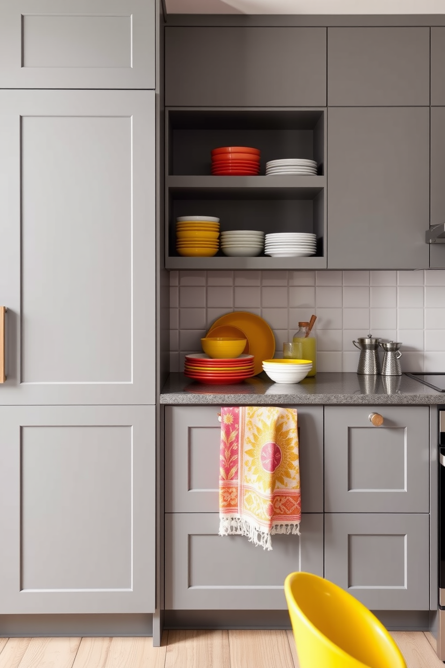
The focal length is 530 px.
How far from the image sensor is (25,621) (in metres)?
2.06

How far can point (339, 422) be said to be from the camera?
1994 mm

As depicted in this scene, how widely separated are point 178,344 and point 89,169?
3.21ft

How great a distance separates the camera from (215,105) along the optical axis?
2.24 meters

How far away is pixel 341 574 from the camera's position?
2.00 m

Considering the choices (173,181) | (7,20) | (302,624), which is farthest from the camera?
(173,181)

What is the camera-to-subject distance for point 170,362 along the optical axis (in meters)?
2.61

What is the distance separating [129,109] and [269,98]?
65 centimetres

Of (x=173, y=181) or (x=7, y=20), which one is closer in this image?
(x=7, y=20)

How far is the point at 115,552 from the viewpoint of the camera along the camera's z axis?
1.96m

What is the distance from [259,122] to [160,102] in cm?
51

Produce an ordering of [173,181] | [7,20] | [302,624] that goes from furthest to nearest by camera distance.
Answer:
[173,181]
[7,20]
[302,624]

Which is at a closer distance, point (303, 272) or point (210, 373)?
point (210, 373)

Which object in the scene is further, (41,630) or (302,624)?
(41,630)

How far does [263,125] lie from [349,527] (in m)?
1.78

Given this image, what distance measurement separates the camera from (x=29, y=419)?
1950 mm

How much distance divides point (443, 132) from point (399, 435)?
1270mm

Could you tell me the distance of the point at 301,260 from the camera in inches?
89.0

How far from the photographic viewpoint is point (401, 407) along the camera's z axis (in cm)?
198

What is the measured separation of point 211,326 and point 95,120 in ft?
3.54

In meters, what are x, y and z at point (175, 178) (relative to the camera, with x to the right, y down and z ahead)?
(-0.20, -0.65, 2.23)

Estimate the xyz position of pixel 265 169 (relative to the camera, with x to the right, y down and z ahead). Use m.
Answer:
(0.20, -0.76, 2.47)

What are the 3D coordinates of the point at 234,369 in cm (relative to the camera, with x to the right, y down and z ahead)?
(5, 15, 220)
